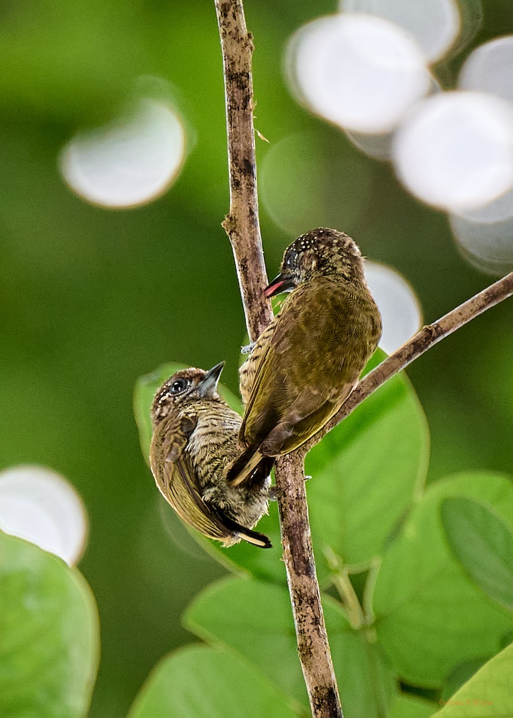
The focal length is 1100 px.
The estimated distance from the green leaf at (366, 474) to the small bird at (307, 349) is 2 inches.
